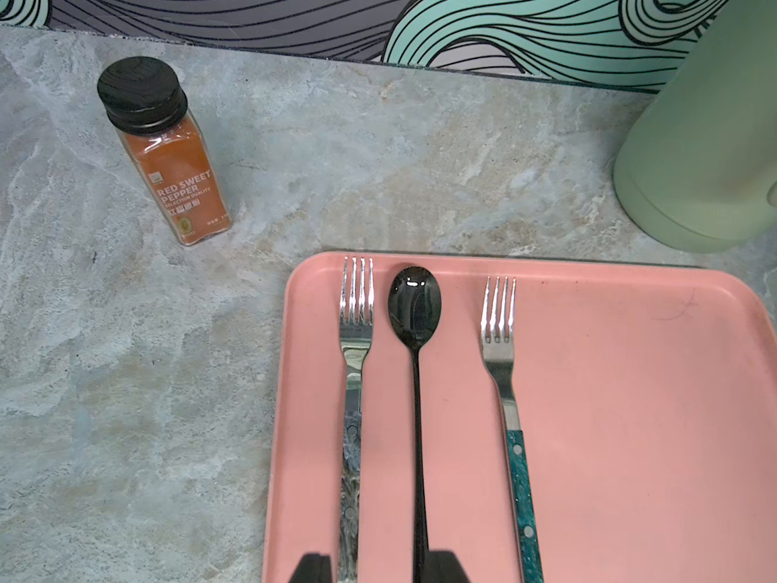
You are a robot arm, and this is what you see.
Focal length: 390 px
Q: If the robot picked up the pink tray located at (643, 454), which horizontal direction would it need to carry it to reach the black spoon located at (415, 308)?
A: left
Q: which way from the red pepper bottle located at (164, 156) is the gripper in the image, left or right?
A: right
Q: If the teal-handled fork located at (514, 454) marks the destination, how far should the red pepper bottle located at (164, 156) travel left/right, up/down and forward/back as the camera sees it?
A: right: 21.7 cm, then down: 17.2 cm, then forward: 2.2 cm
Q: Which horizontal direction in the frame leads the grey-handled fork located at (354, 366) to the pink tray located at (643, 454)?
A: right
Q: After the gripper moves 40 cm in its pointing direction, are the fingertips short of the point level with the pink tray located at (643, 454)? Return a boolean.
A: false
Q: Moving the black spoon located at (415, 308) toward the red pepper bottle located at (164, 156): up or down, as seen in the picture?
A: up
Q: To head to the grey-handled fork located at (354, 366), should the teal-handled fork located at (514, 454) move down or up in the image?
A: up
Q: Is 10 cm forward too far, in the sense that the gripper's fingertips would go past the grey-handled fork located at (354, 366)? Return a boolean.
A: false
